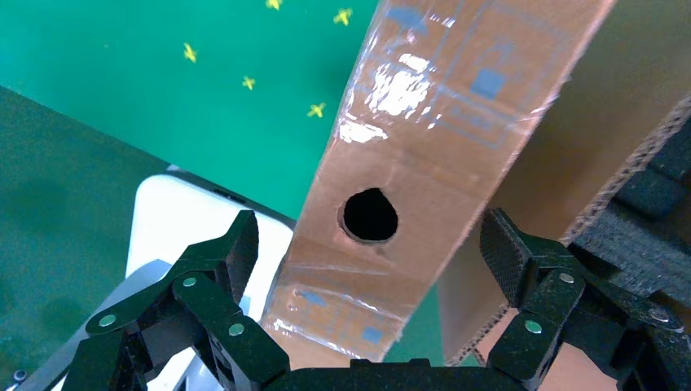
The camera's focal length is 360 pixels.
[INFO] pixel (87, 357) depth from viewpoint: 7.4 centimetres
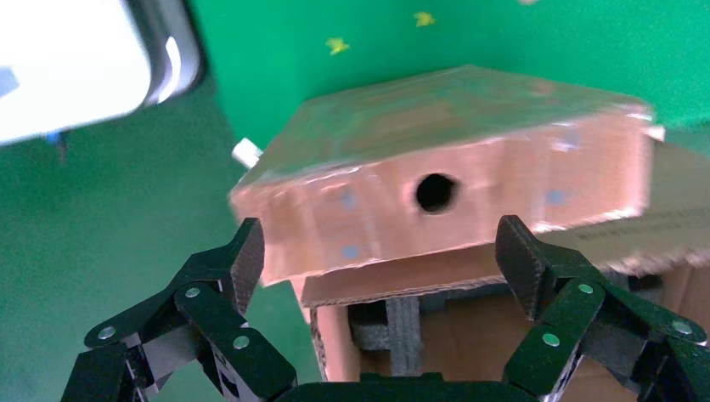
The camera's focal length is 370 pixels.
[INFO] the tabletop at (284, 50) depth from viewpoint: 31.9 centimetres
